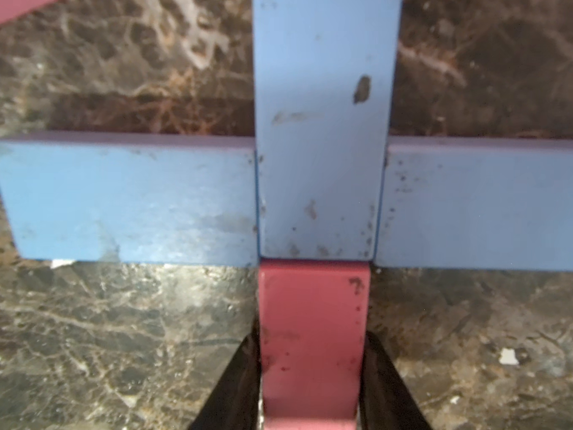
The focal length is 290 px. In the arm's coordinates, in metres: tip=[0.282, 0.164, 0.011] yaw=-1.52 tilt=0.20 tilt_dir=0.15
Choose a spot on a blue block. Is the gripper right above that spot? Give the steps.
Blue block: pixel (312, 203)
Where the gripper would land: (308, 345)
Gap right in the image ≈ 0.001 m
Gap up in the image ≈ 0.052 m
Image right, in the arm's axes = (cos(yaw), sin(yaw)) = (cos(-1.52), sin(-1.52)) = (0.051, -0.999)
Image up, in the arm's axes = (-sin(yaw), cos(yaw)) = (0.999, 0.051)
Move = gap right × image right + gap up × image up = 0.001 × (0.051, -0.999) + 0.052 × (0.999, 0.051) = (0.052, 0.002) m
New position = tip + move = (0.282, 0.164) + (0.052, 0.002) = (0.334, 0.166) m
Length of the move = √(0.052² + 0.002²) = 0.052 m
Lined up (within 0.02 m)? 0.052 ≥ 0.02, so no
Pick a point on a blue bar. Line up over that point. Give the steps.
Blue bar: pixel (129, 198)
Where the gripper would land: (308, 345)
Gap right in the image ≈ -0.042 m
Gap up in the image ≈ 0.053 m
Image right, in the arm's axes = (cos(yaw), sin(yaw)) = (cos(-1.52), sin(-1.52)) = (0.051, -0.999)
Image up, in the arm's axes = (-sin(yaw), cos(yaw)) = (0.999, 0.051)
Move = gap right × image right + gap up × image up = -0.042 × (0.051, -0.999) + 0.053 × (0.999, 0.051) = (0.051, 0.045) m
New position = tip + move = (0.282, 0.164) + (0.051, 0.045) = (0.333, 0.209) m
Length of the move = √(0.051² + 0.045²) = 0.068 m
Already lined up (within 0.02 m)? 0.068 ≥ 0.02, so no
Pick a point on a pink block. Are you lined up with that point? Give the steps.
Pink block: pixel (315, 295)
Where the gripper would land: (308, 345)
Gap right in the image ≈ 0.001 m
Gap up in the image ≈ 0.029 m
Image right, in the arm's axes = (cos(yaw), sin(yaw)) = (cos(-1.52), sin(-1.52)) = (0.051, -0.999)
Image up, in the arm's axes = (-sin(yaw), cos(yaw)) = (0.999, 0.051)
Move = gap right × image right + gap up × image up = 0.001 × (0.051, -0.999) + 0.029 × (0.999, 0.051) = (0.029, 0.000) m
New position = tip + move = (0.282, 0.164) + (0.029, 0.000) = (0.311, 0.164) m
Length of the move = √(0.029² + 0.000²) = 0.029 m
Lined up (within 0.02 m)? 0.029 ≥ 0.02, so no
